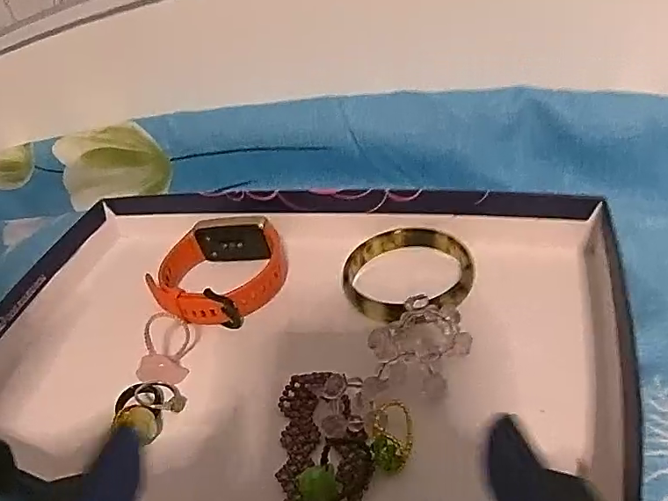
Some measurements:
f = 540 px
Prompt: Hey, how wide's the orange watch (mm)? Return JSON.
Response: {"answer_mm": 67}

